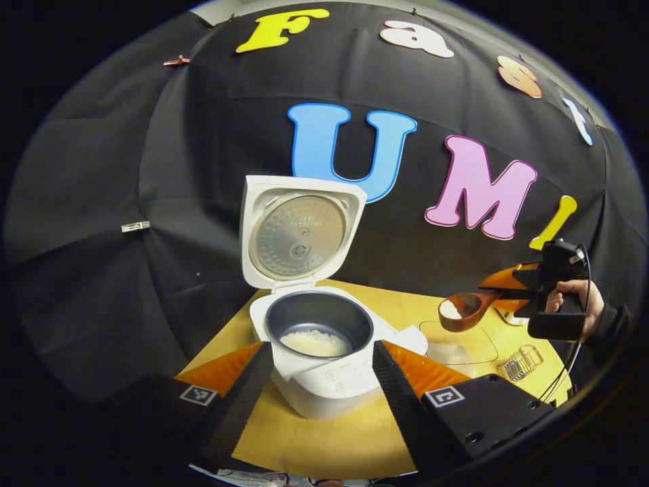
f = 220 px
How far into the scene is the point at (288, 187), counting from the camera (mm)? Answer: 317 mm.
Find the distance between the point at (346, 159) and the camera. In mm, please. Answer: 525 mm.
Does the gap between the lens and the point at (370, 252) exceed 400 mm? True or false? Answer: True.
What distance separates the point at (426, 329) from the camera (mm)? Answer: 546 mm.
how far away is the point at (456, 136) from the camera in this shot
In mm, please. Answer: 427 mm.
How far off is the point at (335, 170) from whoever took this picture (mm)? Answer: 546 mm.
Estimate the camera's range to the point at (197, 303). In mm, please. Answer: 691 mm.
